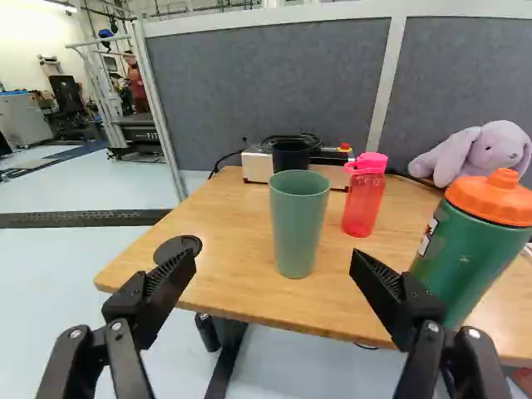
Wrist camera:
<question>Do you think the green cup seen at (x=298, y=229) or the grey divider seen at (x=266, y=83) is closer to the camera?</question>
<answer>The green cup is closer.</answer>
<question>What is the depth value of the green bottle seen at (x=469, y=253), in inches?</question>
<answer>6.9 in from the camera.</answer>
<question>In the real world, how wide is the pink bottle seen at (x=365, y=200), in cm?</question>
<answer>About 6.3 cm, judging by the image.</answer>
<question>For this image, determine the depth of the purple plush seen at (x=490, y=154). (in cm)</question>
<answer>The camera is 45.6 cm from the purple plush seen at (x=490, y=154).</answer>
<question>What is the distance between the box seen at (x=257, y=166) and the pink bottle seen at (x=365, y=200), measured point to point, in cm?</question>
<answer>Straight line: 36.8 cm.</answer>
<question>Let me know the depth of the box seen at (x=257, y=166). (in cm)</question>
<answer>It's 64.5 cm away.</answer>
